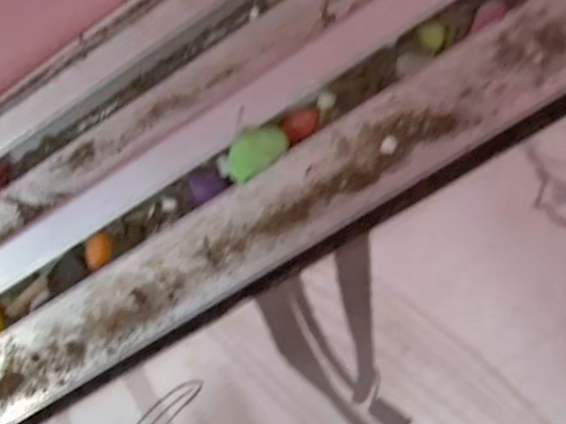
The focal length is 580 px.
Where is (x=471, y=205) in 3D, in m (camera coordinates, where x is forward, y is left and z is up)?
(0.120, -0.039, 0.001)

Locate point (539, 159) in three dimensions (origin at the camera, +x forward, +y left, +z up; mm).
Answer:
(119, -52, 9)

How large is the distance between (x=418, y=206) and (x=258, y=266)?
1.66 inches

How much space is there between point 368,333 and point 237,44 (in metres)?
0.093

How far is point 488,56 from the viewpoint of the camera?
13.7 cm

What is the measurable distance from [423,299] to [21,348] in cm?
10.3

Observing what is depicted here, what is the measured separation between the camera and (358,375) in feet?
0.401

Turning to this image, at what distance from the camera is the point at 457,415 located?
119 millimetres

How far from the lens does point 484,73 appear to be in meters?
0.137

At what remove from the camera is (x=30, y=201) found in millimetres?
184

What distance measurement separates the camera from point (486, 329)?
119mm

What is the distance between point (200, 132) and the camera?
14.7 cm

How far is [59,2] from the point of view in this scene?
0.533ft

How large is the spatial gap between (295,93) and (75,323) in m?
0.077

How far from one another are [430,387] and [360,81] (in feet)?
0.225

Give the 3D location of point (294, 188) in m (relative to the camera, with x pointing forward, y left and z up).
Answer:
(0.142, -0.003, 0.004)

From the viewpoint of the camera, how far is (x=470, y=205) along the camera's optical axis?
0.120 m
